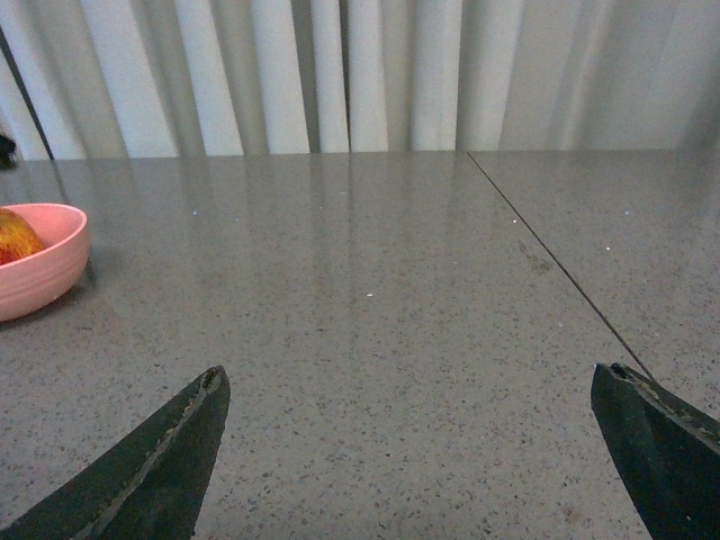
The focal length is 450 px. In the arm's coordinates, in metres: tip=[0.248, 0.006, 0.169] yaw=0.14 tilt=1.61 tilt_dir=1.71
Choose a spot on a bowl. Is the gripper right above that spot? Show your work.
Bowl: pixel (35, 270)
Where the gripper would land: below the image
Error right in the image ≈ -0.228 m
Error up in the image ≈ 0.185 m
Image right, in the arm's axes = (cos(yaw), sin(yaw)) = (cos(0.14), sin(0.14)) = (0.990, 0.140)
Image up, in the arm's axes = (-sin(yaw), cos(yaw)) = (-0.140, 0.990)
Move = error right × image right + error up × image up = -0.228 × (0.990, 0.140) + 0.185 × (-0.140, 0.990) = (-0.252, 0.151) m
New position = tip + move = (0.248, 0.006) + (-0.252, 0.151) = (-0.004, 0.157) m
Length of the move = √((-0.252)² + 0.151²) = 0.294 m
Lined up (within 0.02 m)? 0.294 ≥ 0.02, so no
